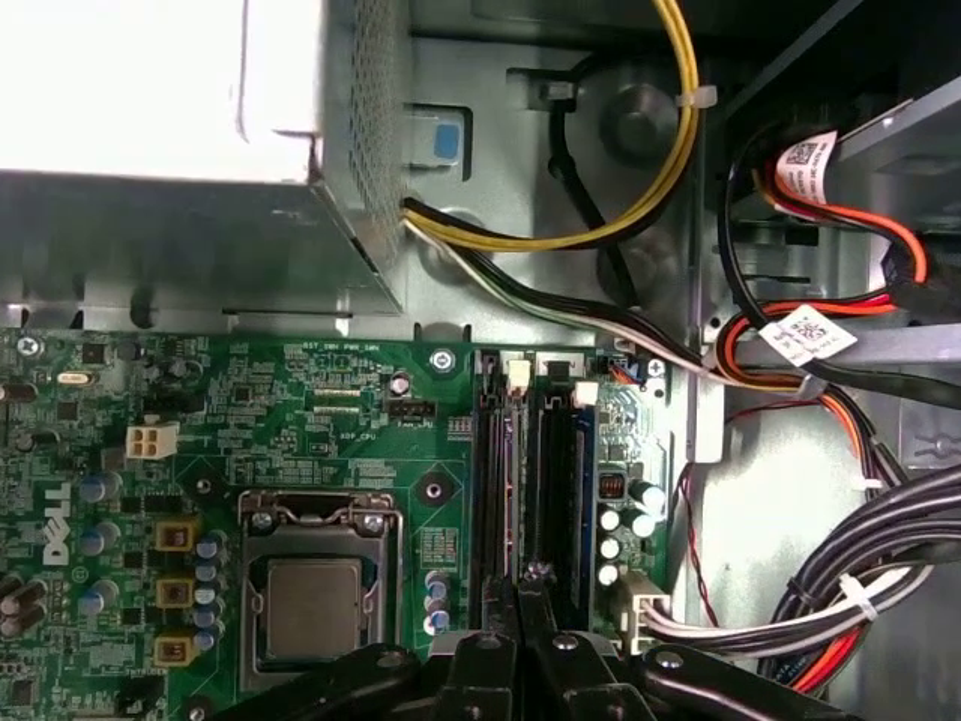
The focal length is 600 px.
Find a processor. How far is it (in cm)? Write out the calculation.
Pixel: (310, 609)
Edges: (266, 611), (359, 611)
Apparent size = 359 - 266 = 93 px
Real size: about 3.0 cm
Depth = focal length * real size / apparent size = 600 * 3.0 / 93 = 19.4 cm
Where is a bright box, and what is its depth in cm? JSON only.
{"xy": [150, 90], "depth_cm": 5.6}
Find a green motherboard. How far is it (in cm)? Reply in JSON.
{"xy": [271, 421], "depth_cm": 19.6}
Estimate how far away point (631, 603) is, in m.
0.182
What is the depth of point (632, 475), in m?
0.202
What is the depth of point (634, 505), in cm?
19.9
